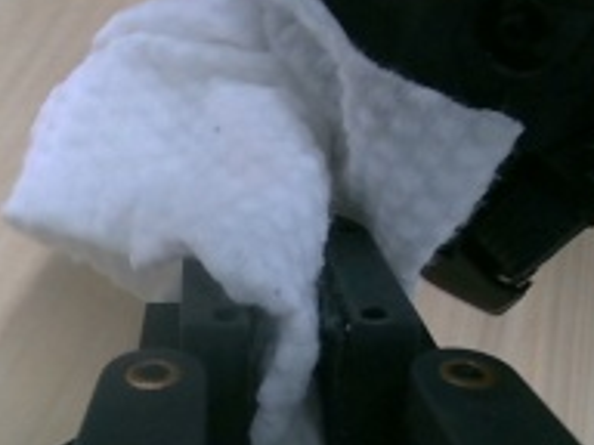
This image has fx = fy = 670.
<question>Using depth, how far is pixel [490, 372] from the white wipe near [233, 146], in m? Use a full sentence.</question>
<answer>A string stretched from pixel [490, 372] to the white wipe near [233, 146] would measure 0.043 metres.</answer>
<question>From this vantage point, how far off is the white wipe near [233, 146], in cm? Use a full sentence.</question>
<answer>From the lens, the white wipe near [233, 146] is about 9.2 centimetres away.</answer>
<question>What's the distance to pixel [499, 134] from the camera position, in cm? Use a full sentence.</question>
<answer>The depth of pixel [499, 134] is 8.6 centimetres.</answer>
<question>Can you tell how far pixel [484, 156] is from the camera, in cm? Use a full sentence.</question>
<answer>Pixel [484, 156] has a depth from the camera of 8.7 centimetres.</answer>
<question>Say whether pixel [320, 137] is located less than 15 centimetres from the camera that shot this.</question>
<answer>Yes</answer>
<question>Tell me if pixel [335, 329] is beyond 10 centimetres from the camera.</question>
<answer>No</answer>
